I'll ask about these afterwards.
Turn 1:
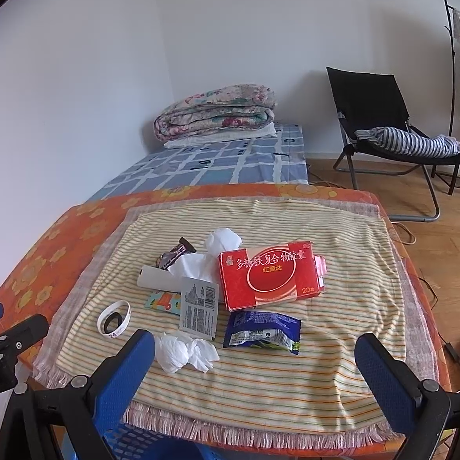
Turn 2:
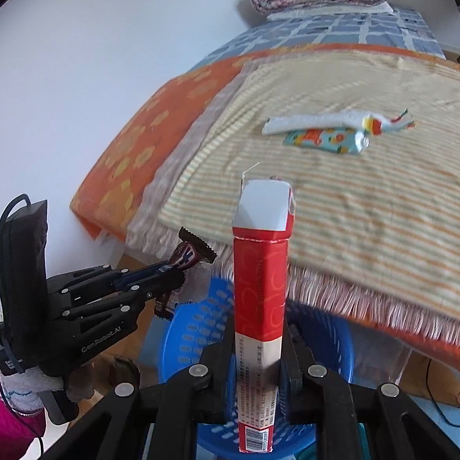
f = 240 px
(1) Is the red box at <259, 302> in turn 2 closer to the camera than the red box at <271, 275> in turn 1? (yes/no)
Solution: yes
